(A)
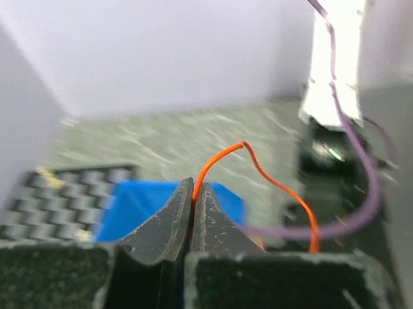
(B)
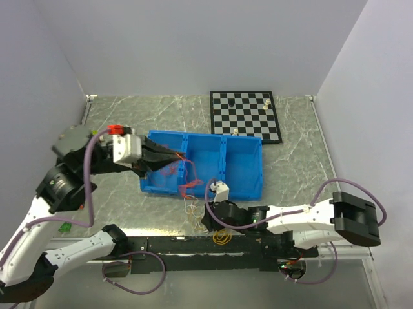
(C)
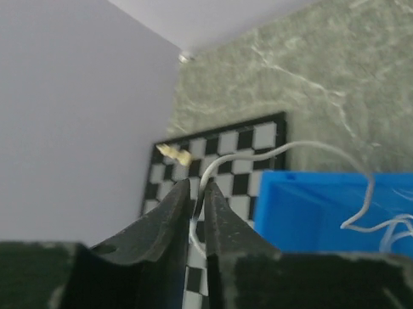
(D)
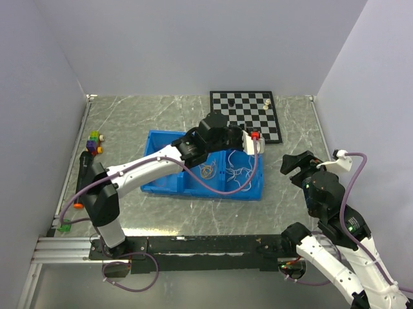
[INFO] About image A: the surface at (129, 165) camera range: 805 mm.
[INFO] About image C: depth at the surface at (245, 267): 34 mm.
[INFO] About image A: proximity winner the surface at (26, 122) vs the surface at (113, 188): The surface at (113, 188).
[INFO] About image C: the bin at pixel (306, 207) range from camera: 388 mm.
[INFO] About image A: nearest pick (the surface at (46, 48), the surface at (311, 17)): The surface at (311, 17).
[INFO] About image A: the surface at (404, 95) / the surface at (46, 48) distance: 896 mm.
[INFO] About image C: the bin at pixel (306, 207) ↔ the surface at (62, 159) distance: 400 mm.
